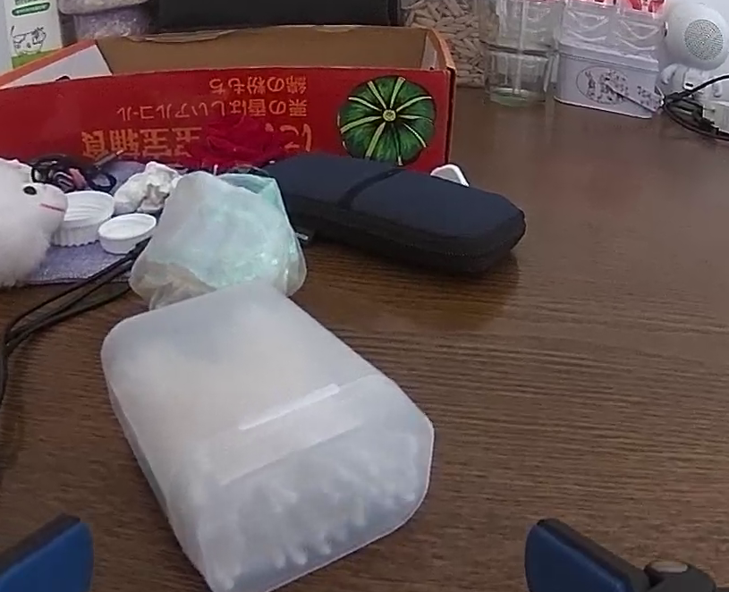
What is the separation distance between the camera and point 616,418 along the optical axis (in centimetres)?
22.1

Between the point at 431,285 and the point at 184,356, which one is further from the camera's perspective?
the point at 431,285

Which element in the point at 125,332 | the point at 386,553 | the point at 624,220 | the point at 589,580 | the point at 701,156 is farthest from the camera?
the point at 701,156

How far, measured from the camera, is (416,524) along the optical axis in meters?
0.178

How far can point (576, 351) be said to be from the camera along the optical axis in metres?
0.256

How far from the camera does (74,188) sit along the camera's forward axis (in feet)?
1.176

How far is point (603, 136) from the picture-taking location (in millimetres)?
549

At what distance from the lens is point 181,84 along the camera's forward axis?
38.8 centimetres

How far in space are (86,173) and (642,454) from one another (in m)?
0.323

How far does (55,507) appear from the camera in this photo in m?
0.176

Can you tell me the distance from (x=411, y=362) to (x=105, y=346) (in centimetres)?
11.1

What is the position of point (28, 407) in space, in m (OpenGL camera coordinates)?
(-0.121, -0.038, -0.215)

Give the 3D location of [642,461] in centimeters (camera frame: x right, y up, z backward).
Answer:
(9.2, -5.2, -20.1)

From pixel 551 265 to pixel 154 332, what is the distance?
0.205m

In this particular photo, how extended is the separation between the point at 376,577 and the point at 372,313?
0.130 m

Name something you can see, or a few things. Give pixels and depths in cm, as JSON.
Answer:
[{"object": "dark zip case", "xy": [400, 213], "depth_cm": 30.1}, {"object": "open red cardboard box", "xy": [212, 123], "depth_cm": 40.1}]

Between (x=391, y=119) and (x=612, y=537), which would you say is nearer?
(x=612, y=537)

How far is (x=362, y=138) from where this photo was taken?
1.327 feet
